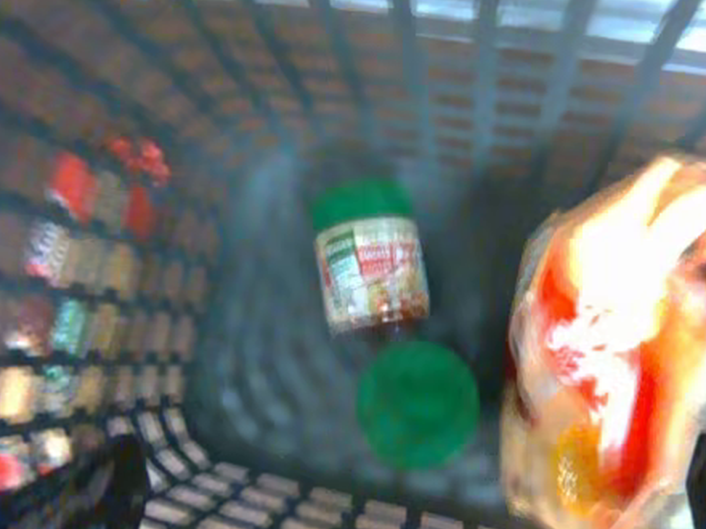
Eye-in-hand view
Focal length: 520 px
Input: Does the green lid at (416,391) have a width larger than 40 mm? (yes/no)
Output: Yes.
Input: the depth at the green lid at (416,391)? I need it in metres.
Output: About 0.282 m from the camera.
